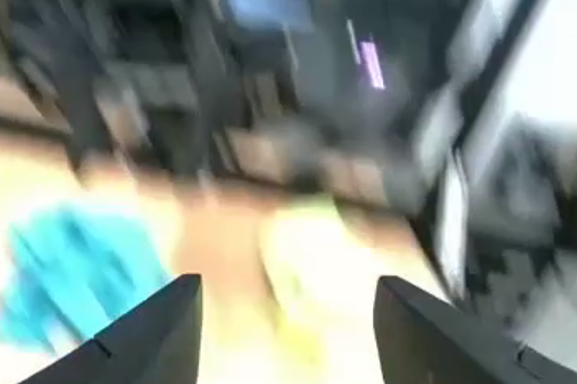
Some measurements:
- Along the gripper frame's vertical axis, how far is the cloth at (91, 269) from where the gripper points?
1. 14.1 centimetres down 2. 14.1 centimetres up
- 1. 14.1 centimetres down
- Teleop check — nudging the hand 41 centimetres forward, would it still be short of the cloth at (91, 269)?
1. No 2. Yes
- 1. No
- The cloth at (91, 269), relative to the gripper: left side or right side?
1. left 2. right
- 1. left
